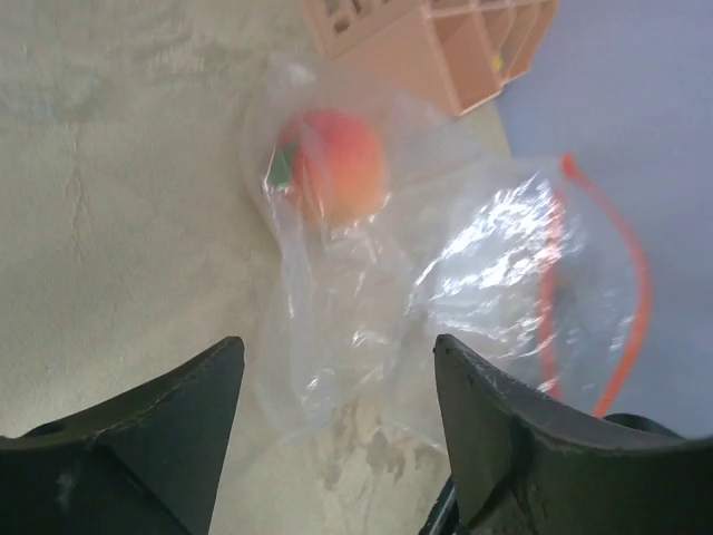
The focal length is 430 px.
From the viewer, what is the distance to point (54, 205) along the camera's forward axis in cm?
18.2

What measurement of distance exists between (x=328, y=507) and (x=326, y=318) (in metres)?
0.119

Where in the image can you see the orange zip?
(546, 323)

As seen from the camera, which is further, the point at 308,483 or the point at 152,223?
the point at 308,483

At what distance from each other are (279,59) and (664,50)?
0.435m

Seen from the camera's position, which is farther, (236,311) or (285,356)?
(285,356)

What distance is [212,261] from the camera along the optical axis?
23.4cm

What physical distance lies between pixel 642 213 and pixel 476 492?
0.575 meters

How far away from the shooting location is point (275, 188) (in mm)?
268

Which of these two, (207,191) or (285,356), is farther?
(285,356)

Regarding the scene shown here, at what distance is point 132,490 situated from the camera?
0.240 feet

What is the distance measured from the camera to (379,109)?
0.303 meters

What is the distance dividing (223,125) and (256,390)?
153 millimetres

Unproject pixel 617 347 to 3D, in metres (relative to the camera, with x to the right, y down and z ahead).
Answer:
(0.386, 0.115, 0.649)

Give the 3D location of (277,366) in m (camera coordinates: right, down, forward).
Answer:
(-0.050, 0.056, 0.257)

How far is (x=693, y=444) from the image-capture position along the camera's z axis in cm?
4.1

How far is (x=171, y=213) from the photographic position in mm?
220

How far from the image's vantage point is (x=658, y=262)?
0.567m
